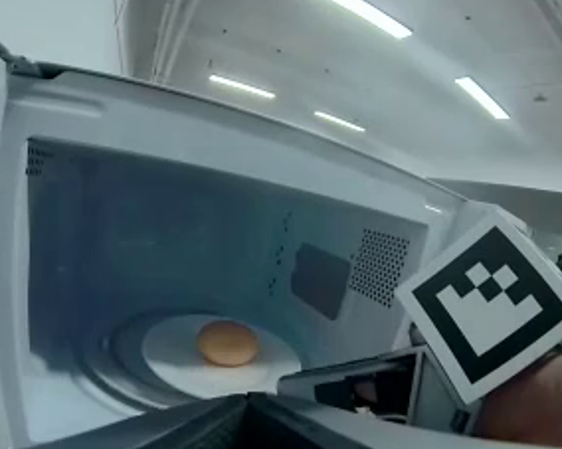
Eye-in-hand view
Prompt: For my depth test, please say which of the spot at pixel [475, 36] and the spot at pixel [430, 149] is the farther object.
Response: the spot at pixel [430, 149]

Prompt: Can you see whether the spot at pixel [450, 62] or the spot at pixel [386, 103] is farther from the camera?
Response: the spot at pixel [386, 103]

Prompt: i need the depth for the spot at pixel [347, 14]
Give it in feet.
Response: roughly 11.2 feet

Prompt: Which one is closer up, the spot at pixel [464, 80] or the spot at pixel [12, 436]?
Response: the spot at pixel [12, 436]

